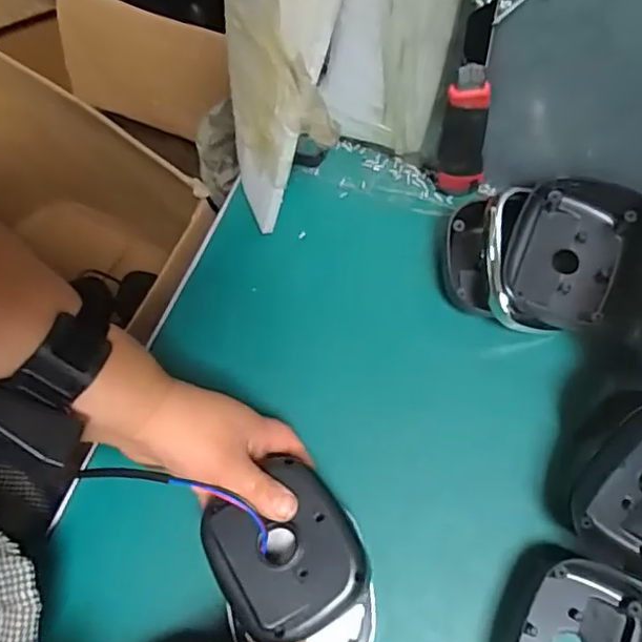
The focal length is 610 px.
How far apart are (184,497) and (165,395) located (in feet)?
0.38

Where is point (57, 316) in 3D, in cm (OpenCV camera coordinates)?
(-15.2, -0.2, 35.4)

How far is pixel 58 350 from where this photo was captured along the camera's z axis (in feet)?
1.13

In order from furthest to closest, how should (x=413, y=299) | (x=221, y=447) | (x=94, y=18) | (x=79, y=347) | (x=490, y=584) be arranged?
(x=94, y=18) > (x=413, y=299) > (x=490, y=584) > (x=221, y=447) > (x=79, y=347)

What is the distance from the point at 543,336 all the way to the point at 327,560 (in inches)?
10.03

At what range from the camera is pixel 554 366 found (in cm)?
49.8

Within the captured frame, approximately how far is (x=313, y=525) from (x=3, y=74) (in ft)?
3.38

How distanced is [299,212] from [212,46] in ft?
2.05

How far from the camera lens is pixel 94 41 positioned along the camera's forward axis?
1.16 m

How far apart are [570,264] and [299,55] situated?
0.867ft

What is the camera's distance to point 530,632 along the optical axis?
0.42 m

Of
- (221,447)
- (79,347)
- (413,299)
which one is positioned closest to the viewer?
(79,347)

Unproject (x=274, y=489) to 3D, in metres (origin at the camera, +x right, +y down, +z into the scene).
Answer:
(-0.030, 0.110, 0.397)

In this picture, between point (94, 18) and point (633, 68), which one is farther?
point (94, 18)

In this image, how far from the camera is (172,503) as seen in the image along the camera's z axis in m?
0.46

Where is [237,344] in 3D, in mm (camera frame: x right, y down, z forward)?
(-78, 22, 577)

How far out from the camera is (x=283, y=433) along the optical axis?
44.9cm

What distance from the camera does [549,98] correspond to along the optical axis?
0.45 meters

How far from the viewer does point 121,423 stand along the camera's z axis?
372 millimetres

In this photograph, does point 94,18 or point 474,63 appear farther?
point 94,18

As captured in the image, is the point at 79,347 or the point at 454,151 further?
the point at 454,151

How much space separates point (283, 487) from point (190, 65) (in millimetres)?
915

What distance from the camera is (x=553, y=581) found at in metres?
0.43
